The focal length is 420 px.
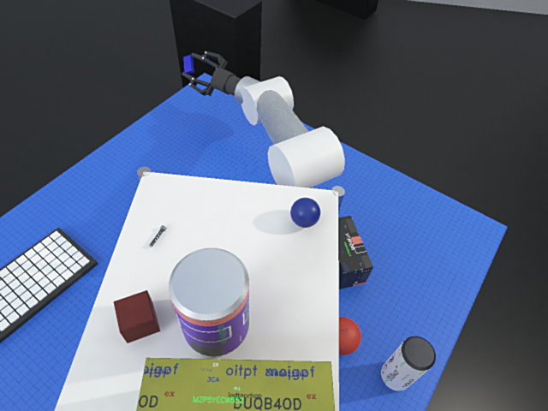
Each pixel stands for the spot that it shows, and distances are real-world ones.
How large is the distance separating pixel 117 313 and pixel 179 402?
0.139 metres

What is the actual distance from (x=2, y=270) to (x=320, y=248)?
658 mm

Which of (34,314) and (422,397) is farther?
(34,314)

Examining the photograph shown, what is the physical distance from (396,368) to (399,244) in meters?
0.312

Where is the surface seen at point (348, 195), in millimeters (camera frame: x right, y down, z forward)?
(177, -23, 994)

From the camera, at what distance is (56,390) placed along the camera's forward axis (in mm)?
707

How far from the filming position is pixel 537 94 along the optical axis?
229.1 centimetres

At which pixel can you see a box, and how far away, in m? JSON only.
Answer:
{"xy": [351, 255], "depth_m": 0.810}

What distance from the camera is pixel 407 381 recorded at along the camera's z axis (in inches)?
26.73

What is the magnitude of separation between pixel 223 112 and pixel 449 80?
1.693 meters

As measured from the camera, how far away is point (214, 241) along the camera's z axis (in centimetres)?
53.7

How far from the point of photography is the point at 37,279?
809 mm

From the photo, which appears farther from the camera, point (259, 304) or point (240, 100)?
point (240, 100)

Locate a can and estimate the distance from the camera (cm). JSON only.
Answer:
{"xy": [211, 300], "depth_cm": 37.1}

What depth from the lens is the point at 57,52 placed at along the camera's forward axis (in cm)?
231.4

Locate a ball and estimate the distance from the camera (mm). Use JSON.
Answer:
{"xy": [305, 212], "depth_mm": 527}

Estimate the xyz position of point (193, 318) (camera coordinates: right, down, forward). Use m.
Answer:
(-0.071, 0.100, 0.366)

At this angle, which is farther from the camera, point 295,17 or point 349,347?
point 295,17

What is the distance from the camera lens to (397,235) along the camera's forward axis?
931 mm

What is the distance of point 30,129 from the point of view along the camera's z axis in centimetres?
194.6

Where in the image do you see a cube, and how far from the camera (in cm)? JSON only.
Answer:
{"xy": [136, 317], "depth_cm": 43.5}
